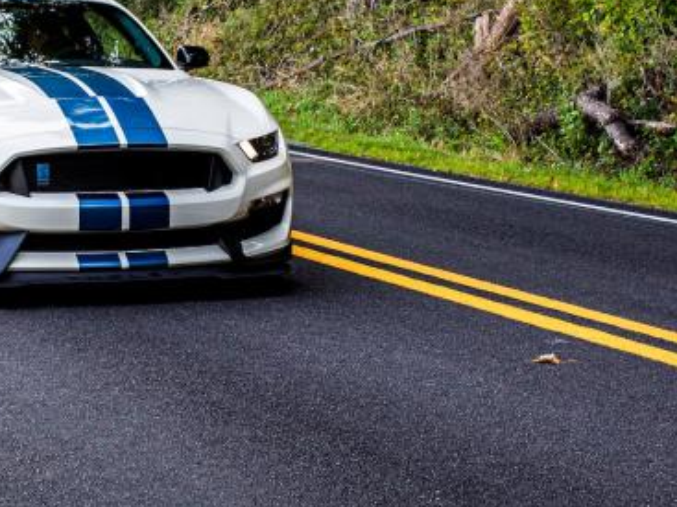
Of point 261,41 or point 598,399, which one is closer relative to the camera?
point 598,399

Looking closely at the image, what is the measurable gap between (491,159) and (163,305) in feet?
23.3

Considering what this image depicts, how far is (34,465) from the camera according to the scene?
16.4 ft

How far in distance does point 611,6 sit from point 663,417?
9782 millimetres

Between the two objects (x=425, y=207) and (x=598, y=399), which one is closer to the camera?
(x=598, y=399)

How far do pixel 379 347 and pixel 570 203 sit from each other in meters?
4.89

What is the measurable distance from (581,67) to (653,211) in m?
3.92

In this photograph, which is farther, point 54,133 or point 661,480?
point 54,133

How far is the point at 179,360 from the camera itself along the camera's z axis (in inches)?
252

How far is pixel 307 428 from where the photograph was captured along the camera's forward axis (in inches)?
216

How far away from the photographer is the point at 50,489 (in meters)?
4.78

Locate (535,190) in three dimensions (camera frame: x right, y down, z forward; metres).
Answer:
(1.54, -0.50, 12.01)

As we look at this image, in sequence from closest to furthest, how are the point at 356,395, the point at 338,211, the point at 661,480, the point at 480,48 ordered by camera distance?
the point at 661,480, the point at 356,395, the point at 338,211, the point at 480,48

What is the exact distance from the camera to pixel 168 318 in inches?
283

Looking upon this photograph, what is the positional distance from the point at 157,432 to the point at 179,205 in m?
2.05

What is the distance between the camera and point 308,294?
7808mm

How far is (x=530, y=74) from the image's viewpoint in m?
15.3

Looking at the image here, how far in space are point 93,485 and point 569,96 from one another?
33.6 ft

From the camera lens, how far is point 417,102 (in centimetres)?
1622

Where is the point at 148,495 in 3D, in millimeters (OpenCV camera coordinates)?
(-605, 769, 4764)

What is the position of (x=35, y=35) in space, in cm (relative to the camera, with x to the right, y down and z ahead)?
(-177, -128, 862)

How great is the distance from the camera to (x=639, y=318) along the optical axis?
24.2 feet

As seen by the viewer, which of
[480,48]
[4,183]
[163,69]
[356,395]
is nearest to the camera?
[356,395]
